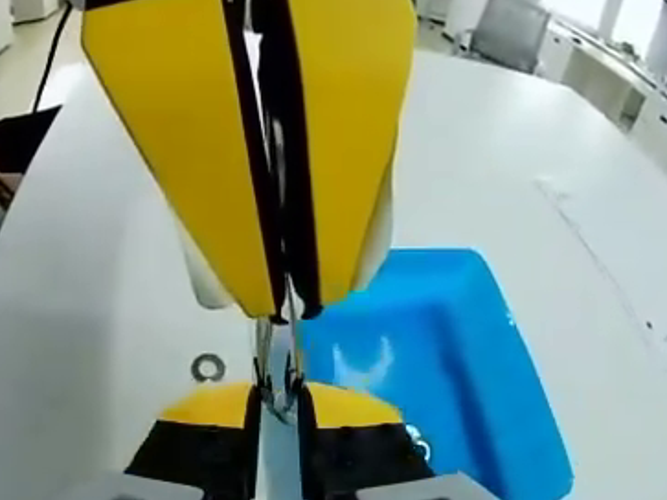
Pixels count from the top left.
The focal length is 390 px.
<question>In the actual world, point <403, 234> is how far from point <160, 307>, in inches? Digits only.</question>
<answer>7.8</answer>
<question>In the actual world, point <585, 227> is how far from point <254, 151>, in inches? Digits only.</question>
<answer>18.8</answer>
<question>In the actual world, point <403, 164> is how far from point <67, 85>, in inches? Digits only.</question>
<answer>86.7</answer>
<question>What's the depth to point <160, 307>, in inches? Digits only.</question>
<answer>8.9</answer>
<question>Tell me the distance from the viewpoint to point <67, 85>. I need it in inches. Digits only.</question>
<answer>66.5</answer>
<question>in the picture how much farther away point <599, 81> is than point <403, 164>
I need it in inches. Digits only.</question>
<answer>75.3</answer>
